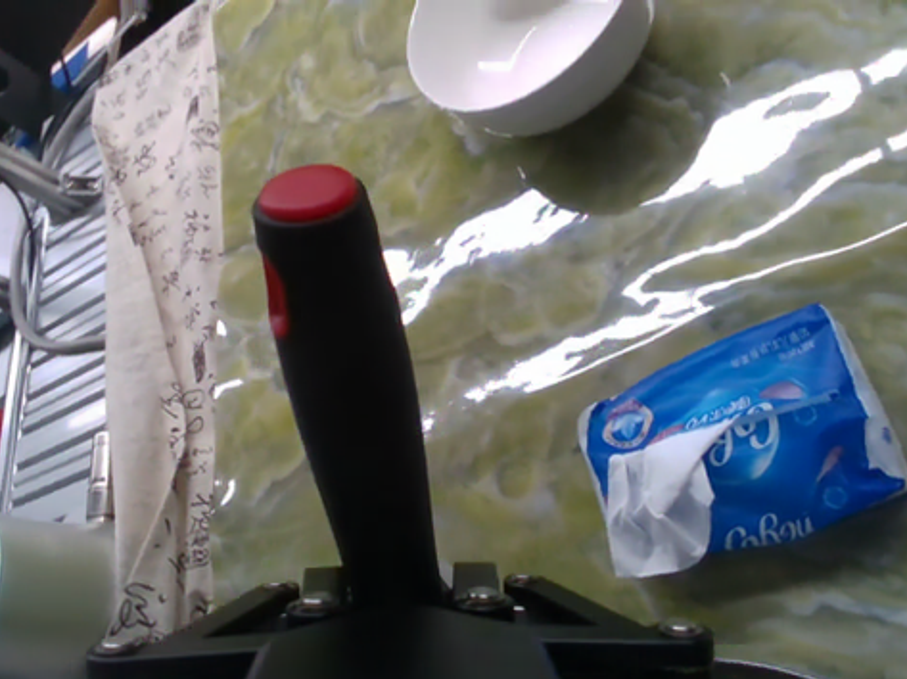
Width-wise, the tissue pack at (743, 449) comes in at 5.6 inches.
